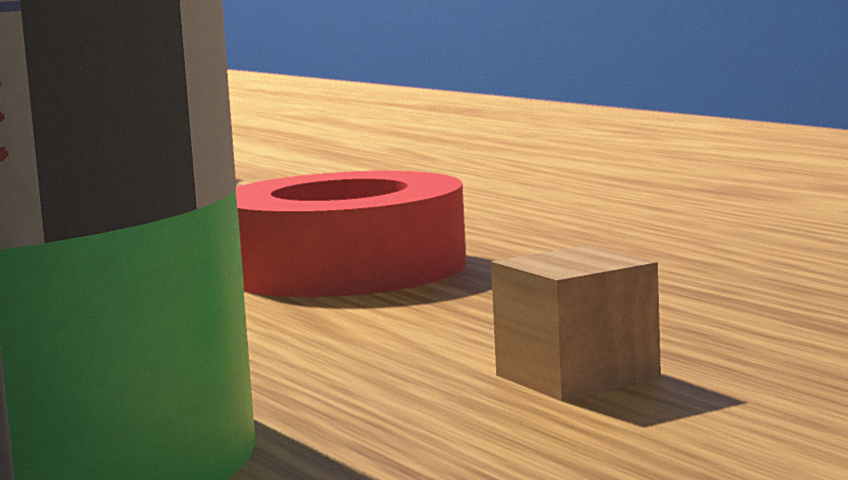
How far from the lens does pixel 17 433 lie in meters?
0.201

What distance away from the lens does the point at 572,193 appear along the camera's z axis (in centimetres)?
46.2

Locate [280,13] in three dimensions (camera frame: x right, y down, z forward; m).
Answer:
(-0.266, -0.420, 2.950)

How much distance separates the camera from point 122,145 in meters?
0.206

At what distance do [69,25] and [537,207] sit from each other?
25.6cm

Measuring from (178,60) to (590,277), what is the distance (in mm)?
80

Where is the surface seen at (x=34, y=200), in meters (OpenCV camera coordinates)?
(-0.049, -0.005, 0.198)

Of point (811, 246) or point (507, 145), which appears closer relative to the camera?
point (811, 246)

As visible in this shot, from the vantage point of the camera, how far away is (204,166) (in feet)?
0.725

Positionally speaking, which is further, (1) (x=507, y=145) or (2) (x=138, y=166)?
(1) (x=507, y=145)

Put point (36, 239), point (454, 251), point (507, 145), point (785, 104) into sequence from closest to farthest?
point (36, 239), point (454, 251), point (507, 145), point (785, 104)

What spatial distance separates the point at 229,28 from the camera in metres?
2.959

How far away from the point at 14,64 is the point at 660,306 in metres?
0.162

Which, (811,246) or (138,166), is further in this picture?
(811,246)

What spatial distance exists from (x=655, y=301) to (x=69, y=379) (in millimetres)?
104

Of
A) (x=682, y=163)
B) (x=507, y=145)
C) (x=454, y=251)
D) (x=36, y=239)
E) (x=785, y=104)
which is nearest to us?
(x=36, y=239)

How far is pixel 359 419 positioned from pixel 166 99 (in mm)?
68

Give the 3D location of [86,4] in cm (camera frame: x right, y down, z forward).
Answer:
(-4.2, -3.0, 20.0)

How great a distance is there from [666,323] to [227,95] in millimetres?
110

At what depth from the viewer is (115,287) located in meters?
0.207

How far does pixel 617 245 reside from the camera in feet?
1.256

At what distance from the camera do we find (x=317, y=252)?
34.3 cm

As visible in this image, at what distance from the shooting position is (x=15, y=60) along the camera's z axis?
0.195 meters
